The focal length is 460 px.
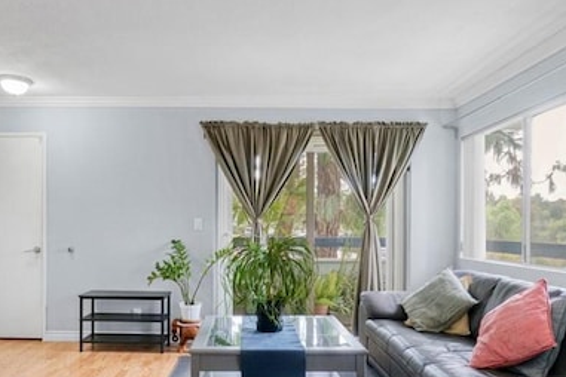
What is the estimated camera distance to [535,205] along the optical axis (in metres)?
3.40

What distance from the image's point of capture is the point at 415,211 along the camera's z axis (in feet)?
14.9

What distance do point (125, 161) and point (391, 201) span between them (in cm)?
267

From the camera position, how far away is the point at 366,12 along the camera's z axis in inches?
110

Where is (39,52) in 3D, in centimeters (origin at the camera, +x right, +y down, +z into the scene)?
(-178, -98, 334)

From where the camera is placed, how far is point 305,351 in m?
2.44

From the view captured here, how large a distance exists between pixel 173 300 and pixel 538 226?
10.4 ft

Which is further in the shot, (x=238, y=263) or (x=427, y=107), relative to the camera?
(x=427, y=107)

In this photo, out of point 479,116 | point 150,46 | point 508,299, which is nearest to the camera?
point 508,299

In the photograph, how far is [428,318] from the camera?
10.4 ft

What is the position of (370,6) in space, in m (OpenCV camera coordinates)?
(0.49, -1.02, 2.73)

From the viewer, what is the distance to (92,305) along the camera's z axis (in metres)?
4.01

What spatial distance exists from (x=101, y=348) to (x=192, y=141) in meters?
2.13

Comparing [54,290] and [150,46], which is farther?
[54,290]

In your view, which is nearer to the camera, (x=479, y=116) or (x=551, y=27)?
(x=551, y=27)

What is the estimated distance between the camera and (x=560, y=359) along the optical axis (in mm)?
2264

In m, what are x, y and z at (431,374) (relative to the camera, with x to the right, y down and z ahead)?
(0.76, 0.96, 2.30)

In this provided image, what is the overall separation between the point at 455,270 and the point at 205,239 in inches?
92.7

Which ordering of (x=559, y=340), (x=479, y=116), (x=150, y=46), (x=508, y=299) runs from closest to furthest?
(x=559, y=340)
(x=508, y=299)
(x=150, y=46)
(x=479, y=116)

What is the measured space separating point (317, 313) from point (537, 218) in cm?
208

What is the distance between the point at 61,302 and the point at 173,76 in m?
2.45

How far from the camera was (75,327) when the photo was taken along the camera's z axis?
4.28 metres

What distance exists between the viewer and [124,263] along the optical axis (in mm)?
4364
